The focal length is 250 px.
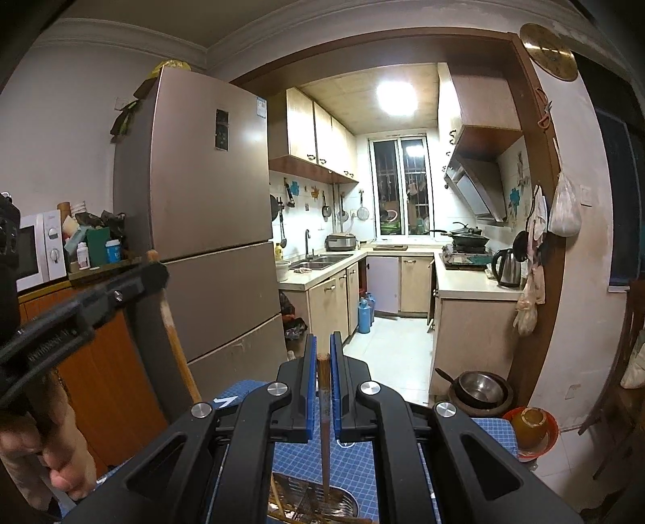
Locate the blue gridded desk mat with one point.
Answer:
[355, 464]

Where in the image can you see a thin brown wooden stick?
(325,435)

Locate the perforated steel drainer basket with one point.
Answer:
[347,502]

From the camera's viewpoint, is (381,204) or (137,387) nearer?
(137,387)

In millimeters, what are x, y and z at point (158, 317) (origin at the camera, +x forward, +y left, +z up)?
(707, 556, -144)

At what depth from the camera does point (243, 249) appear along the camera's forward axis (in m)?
0.941

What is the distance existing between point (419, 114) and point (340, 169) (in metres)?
1.113

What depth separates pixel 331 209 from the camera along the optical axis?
3.135 m

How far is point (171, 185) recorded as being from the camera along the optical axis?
2.097ft

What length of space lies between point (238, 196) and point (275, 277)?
0.409 metres

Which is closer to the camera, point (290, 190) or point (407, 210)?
point (290, 190)

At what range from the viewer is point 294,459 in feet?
1.326

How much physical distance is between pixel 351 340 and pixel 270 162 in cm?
179.9

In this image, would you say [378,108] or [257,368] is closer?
[257,368]

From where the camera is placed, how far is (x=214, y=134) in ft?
2.444

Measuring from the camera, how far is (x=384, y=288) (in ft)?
9.205

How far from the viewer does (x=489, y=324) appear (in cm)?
111.0

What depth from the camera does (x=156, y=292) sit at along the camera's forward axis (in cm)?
12.8

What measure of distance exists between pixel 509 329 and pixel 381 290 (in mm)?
1807

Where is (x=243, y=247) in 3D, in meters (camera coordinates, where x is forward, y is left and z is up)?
(0.940, 0.305, 0.106)
